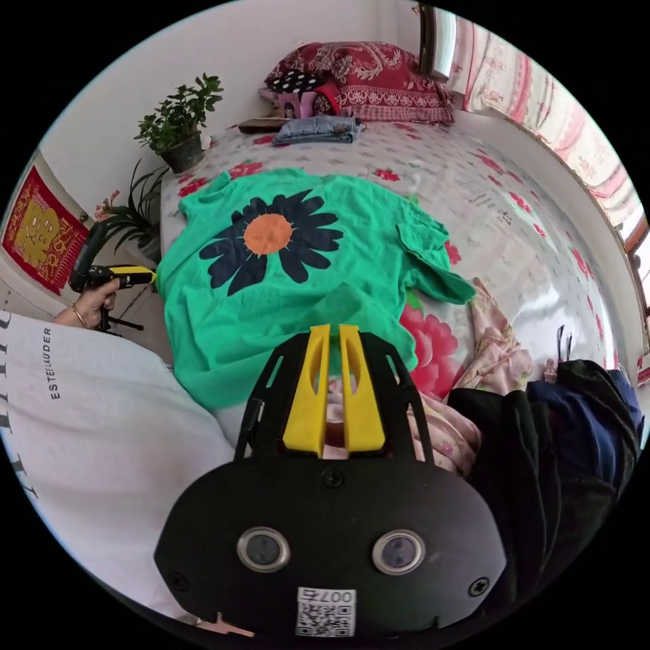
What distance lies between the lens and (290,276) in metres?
0.39

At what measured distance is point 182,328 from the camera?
0.36m

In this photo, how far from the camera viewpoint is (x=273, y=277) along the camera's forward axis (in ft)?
1.27

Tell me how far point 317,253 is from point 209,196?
18.50 inches

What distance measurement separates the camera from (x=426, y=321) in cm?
35.5

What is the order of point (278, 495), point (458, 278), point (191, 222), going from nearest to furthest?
point (278, 495) < point (458, 278) < point (191, 222)

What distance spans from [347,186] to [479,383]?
0.60m

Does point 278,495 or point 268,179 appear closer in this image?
point 278,495

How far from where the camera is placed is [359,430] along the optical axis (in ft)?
0.20

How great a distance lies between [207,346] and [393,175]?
78.0 centimetres

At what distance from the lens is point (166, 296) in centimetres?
39.7

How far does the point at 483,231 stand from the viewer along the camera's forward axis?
440 mm

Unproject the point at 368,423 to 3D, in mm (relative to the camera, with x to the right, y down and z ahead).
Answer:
(16, 34, 63)

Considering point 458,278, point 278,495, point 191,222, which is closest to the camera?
point 278,495

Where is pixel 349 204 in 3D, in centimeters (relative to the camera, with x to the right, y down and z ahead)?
(6.6, -34.4, 45.0)

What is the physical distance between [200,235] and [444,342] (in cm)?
67.8

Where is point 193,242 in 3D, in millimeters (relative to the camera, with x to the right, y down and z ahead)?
(-375, -251, 430)

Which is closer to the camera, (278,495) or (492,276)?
(278,495)

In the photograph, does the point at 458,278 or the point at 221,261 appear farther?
the point at 221,261

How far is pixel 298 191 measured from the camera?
18.92 inches

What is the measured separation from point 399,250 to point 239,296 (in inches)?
14.61

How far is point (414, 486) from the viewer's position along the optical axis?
1.55 inches

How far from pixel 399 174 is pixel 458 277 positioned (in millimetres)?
521
